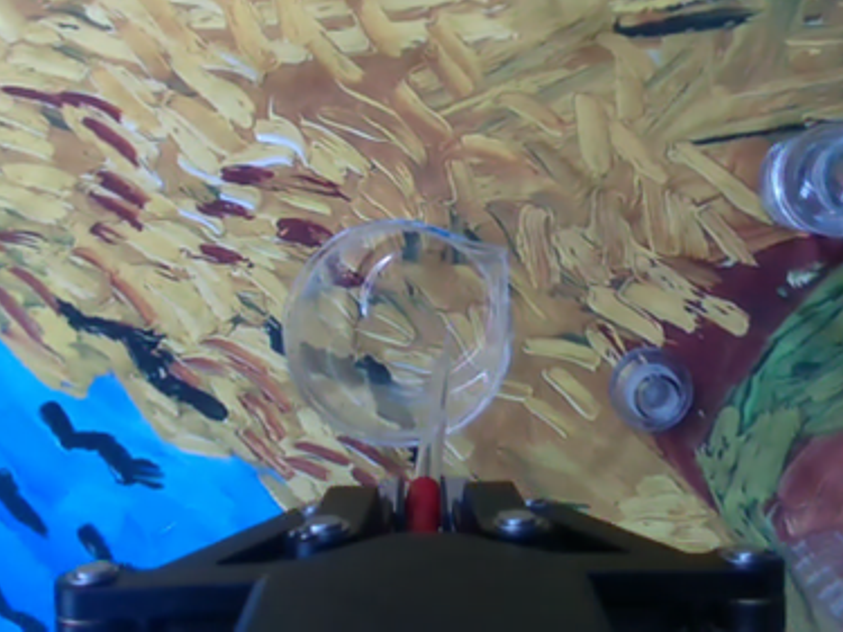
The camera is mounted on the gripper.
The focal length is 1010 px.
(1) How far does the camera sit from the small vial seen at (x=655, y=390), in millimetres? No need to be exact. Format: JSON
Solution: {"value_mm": 472}
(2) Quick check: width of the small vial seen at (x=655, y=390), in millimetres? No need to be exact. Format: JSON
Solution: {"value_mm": 39}
